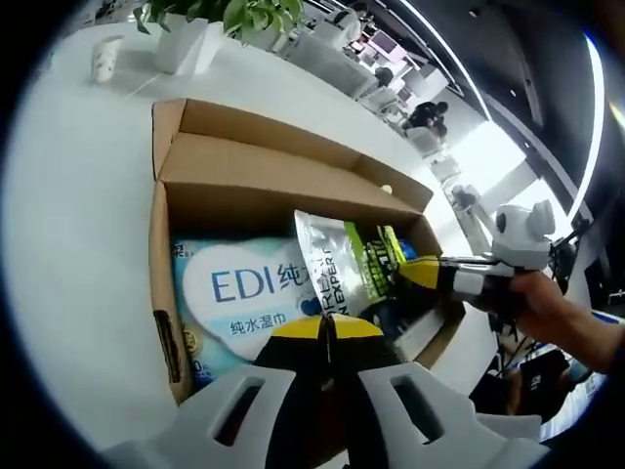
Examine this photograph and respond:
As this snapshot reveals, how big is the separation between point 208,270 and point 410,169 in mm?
779

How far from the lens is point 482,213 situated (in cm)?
364.0

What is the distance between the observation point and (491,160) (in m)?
3.624

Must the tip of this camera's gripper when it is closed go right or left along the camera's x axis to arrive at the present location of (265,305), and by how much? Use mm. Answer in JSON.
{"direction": "left", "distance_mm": 29}

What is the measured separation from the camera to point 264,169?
0.495 feet

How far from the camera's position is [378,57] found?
2.458 m

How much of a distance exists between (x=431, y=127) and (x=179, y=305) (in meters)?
2.984

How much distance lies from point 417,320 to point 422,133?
2.749 metres

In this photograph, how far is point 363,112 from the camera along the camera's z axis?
811 mm

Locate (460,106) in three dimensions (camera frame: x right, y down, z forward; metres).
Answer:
(3.939, -3.404, 4.154)

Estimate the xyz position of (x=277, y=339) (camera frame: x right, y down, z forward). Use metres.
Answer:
(-0.020, 0.051, 0.083)

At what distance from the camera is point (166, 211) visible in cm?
8.7

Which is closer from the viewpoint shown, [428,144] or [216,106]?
[216,106]

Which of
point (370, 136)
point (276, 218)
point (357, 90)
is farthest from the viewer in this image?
point (357, 90)

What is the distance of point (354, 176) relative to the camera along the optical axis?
31.0 cm

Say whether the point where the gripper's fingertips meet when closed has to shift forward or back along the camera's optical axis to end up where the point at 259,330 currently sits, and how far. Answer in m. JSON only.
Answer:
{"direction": "back", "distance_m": 0.025}

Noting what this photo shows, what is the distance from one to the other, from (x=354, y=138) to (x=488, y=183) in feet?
16.676

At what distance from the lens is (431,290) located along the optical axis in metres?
0.181

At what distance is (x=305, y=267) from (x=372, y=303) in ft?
0.223

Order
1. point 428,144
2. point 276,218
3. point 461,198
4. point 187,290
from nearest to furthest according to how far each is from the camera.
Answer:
1. point 187,290
2. point 276,218
3. point 428,144
4. point 461,198

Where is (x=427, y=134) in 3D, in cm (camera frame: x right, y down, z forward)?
(137.2, -120.3, 225.1)

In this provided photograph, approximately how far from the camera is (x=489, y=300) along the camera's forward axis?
14.4 centimetres

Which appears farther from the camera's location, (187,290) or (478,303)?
(478,303)

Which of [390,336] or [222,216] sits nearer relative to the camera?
[222,216]

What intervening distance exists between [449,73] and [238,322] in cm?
666.1

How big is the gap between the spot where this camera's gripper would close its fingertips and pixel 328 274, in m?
0.025

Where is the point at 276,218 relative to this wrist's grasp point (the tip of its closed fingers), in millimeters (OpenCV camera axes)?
(-29, -56, 18)
